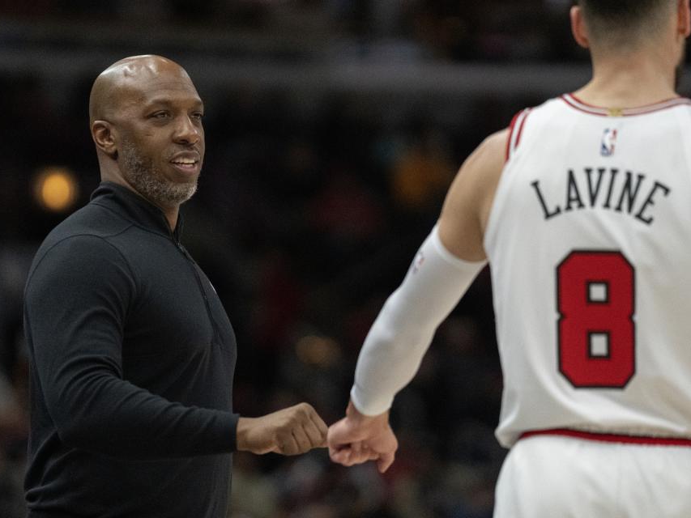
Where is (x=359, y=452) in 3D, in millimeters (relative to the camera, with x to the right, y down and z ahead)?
(48, 672, 8829)

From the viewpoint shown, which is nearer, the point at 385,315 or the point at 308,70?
the point at 385,315

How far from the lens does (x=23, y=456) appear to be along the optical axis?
20.5m

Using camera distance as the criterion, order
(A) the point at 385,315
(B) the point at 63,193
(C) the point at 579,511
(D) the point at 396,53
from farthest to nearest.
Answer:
(D) the point at 396,53
(B) the point at 63,193
(A) the point at 385,315
(C) the point at 579,511

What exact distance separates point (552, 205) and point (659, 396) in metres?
0.61

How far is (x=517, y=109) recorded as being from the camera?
3570 cm

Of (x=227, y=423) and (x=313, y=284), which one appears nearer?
(x=227, y=423)

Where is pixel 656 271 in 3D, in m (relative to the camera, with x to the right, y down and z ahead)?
(0.81, 0.03, 6.66)

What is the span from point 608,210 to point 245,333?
22.8 meters

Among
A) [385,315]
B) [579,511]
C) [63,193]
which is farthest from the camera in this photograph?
[63,193]

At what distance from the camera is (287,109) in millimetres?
35621

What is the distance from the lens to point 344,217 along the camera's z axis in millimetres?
32313

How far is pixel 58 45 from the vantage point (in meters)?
34.9

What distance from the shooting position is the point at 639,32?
699 cm

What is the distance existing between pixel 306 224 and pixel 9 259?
4352mm

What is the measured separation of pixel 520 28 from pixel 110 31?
6496 millimetres

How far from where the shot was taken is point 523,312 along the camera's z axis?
22.8ft

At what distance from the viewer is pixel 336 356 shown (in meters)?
28.2

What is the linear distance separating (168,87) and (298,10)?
2775cm

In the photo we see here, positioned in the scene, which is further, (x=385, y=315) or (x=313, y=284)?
(x=313, y=284)

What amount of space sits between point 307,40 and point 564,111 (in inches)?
1146

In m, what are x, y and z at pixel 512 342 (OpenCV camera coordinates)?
(0.46, 0.23, 7.03)

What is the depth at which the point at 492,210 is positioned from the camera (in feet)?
23.2
